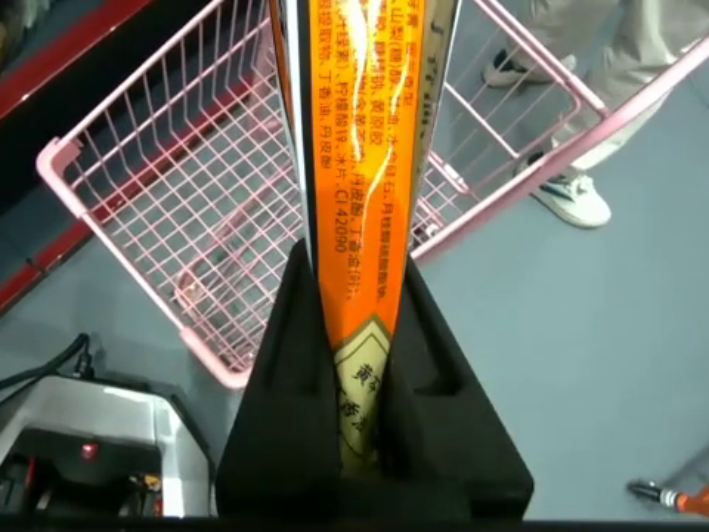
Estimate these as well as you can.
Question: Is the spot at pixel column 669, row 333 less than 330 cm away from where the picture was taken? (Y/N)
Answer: Y.

